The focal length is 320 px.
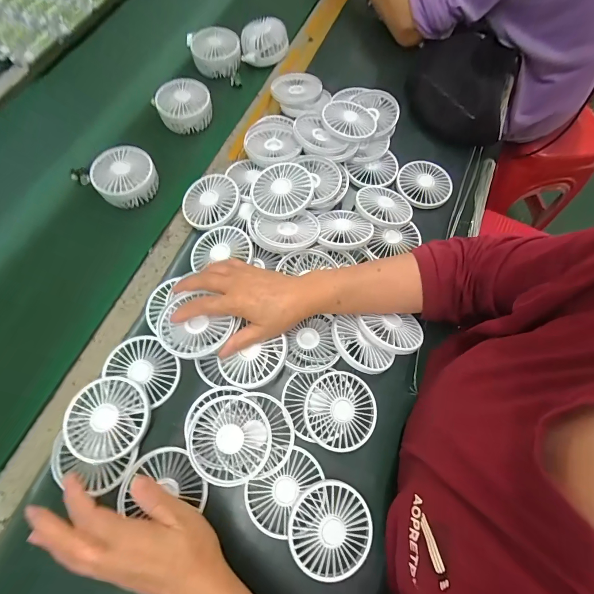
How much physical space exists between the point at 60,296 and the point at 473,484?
763 mm

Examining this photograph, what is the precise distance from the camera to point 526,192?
943mm

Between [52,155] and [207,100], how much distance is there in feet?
1.17

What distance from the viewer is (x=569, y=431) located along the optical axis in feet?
0.61

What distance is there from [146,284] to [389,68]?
1.974 feet

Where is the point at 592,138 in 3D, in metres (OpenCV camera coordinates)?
(0.858, -0.461, 0.926)

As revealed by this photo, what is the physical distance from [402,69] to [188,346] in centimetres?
63.7

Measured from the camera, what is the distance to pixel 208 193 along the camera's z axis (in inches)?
18.24

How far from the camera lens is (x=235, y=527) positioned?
0.34 m

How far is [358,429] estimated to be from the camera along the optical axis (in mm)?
374

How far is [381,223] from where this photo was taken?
0.46 metres

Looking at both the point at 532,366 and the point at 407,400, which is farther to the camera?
the point at 407,400

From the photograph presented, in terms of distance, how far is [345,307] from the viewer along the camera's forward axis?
36.7cm

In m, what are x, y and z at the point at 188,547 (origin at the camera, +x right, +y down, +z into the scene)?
(-0.092, 0.213, 0.270)

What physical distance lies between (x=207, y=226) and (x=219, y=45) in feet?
1.29

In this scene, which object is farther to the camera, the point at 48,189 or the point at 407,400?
the point at 48,189

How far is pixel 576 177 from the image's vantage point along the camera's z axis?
901 millimetres

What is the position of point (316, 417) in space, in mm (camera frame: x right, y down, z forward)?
(22, 138, 365)

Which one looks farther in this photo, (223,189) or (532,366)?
(223,189)

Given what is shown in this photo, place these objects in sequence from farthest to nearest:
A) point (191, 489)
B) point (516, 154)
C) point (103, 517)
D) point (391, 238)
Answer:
1. point (516, 154)
2. point (391, 238)
3. point (191, 489)
4. point (103, 517)

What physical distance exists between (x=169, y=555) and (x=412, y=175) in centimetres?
55.6

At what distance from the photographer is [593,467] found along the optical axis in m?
0.17

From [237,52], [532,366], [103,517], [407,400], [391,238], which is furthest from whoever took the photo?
[237,52]
